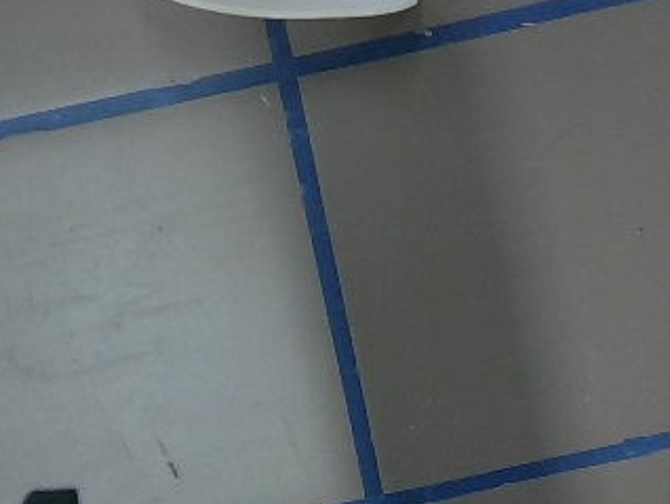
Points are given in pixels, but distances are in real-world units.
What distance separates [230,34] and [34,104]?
10.0 centimetres

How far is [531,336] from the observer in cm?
51.5

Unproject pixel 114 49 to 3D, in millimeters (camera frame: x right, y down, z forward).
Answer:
(-105, -97, 468)

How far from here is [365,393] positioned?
1.688 ft

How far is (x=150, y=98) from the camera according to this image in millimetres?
474

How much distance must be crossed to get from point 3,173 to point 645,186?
0.320m

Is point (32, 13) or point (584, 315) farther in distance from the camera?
point (584, 315)

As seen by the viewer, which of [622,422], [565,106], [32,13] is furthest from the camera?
[622,422]

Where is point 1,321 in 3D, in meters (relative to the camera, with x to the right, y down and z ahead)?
(-0.168, 0.035, 0.491)

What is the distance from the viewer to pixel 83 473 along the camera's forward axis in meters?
0.511

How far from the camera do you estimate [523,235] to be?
1.653ft

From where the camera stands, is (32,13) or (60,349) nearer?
(32,13)

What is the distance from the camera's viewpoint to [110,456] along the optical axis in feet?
1.675

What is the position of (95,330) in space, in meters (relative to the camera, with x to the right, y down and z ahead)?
(-0.121, 0.040, 0.496)

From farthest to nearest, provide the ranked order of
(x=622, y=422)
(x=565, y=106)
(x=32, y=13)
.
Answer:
(x=622, y=422) → (x=565, y=106) → (x=32, y=13)

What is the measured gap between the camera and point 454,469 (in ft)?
1.730

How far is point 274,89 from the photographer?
1.570ft

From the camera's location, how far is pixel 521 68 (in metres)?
0.486

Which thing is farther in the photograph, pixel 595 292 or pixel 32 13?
pixel 595 292

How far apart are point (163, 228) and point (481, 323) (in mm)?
170

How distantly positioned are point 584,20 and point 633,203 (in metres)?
0.095

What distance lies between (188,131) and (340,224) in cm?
8.8

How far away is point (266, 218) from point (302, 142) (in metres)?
0.042
